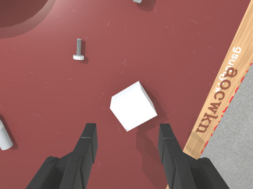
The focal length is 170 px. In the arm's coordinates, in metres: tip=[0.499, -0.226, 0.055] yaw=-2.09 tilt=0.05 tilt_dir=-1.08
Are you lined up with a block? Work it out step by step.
Block: at (132, 106)
Going straight down, the gripper lands at: (126, 113)
Error right in the picture ~ 0.006 m
Error up in the picture ~ 0.008 m
Picture right, in the arm's axes = (cos(yaw), sin(yaw)) = (cos(-2.09), sin(-2.09)) = (-0.496, -0.868)
Picture up, in the arm's axes = (-sin(yaw), cos(yaw)) = (0.868, -0.496)
Move = error right * picture right + error up * picture up = 0.006 * (-0.496, -0.868) + 0.008 * (0.868, -0.496) = (0.004, -0.009) m
Target = tip + move = (0.499, -0.226) + (0.004, -0.009) = (0.503, -0.235) m
Length of the move = sqrt(0.004**2 + (-0.009)**2) = 0.010 m
Lined up (within 0.02 m)? 0.010 < 0.02, so yes
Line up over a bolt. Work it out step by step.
Bolt: at (78, 51)
Going straight down, the gripper lands at: (126, 113)
Error right in the picture ~ -0.054 m
Error up in the picture ~ 0.065 m
Picture right, in the arm's axes = (cos(yaw), sin(yaw)) = (cos(-2.09), sin(-2.09)) = (-0.496, -0.868)
Picture up, in the arm's axes = (-sin(yaw), cos(yaw)) = (0.868, -0.496)
Move = error right * picture right + error up * picture up = -0.054 * (-0.496, -0.868) + 0.065 * (0.868, -0.496) = (0.083, 0.015) m
Target = tip + move = (0.499, -0.226) + (0.083, 0.015) = (0.582, -0.211) m
Length of the move = sqrt(0.083**2 + 0.015**2) = 0.084 m
Already lined up (within 0.02 m)? 0.084 >= 0.02, so no
